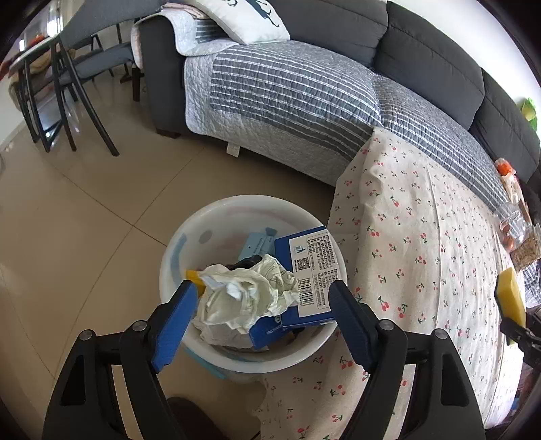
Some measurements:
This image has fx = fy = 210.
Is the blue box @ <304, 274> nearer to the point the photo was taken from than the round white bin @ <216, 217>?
Yes
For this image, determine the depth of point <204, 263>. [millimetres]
265 millimetres
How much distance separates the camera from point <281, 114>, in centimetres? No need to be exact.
45 centimetres
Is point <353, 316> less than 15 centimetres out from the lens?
Yes
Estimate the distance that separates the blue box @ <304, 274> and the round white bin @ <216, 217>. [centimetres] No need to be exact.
12 centimetres
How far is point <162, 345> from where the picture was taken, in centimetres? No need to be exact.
6 centimetres
